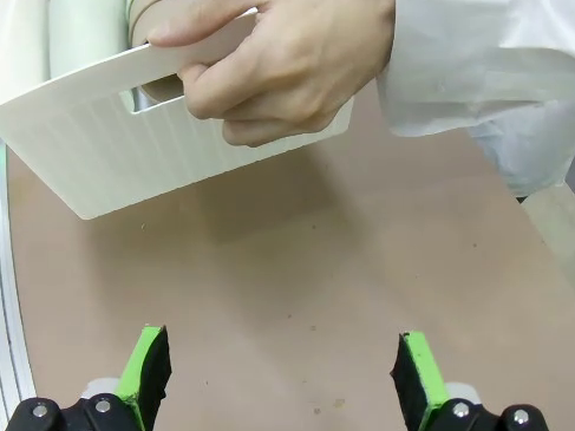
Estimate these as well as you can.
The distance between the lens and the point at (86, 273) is 437 mm.
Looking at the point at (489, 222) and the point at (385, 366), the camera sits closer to the point at (385, 366).
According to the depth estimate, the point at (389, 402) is 378 mm from the camera.
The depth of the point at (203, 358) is 397 mm.
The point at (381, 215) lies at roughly 477 mm from the camera.
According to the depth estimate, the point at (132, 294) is 427 mm from the camera.
